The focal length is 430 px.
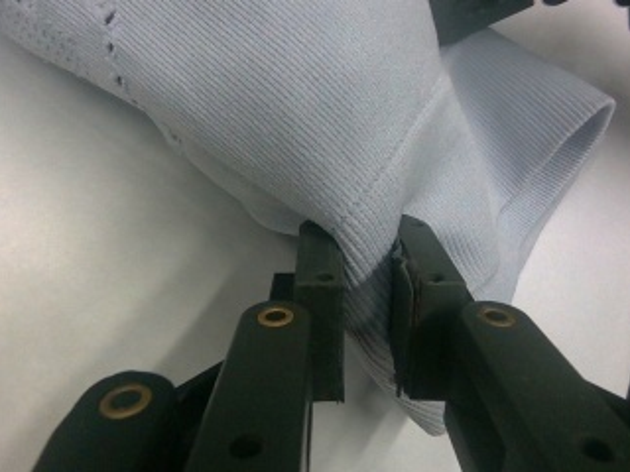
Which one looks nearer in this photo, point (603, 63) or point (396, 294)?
point (396, 294)

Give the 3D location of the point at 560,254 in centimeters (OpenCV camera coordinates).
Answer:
(9.5, 0.7, 16.4)

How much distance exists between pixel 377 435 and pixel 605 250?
120mm

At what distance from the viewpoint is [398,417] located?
0.13 m

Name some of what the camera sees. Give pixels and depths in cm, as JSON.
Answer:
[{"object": "garment", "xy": [298, 101], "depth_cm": 8.9}]

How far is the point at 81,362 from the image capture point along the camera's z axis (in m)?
0.12

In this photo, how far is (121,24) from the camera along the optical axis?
96 millimetres

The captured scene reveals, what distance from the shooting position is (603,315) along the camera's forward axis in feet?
0.51

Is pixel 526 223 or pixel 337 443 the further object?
pixel 526 223

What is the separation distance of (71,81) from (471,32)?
5.91 inches

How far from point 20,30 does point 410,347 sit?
134mm

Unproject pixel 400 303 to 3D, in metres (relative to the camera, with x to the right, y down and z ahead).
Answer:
(0.017, 0.014, 0.087)

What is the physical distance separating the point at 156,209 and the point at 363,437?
3.83 inches

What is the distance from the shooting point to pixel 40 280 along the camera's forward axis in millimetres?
127

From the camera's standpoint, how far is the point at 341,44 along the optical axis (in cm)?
9.0

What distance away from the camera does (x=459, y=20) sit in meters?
0.15

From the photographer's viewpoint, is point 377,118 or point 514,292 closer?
point 377,118

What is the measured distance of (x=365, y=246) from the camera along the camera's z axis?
0.09m
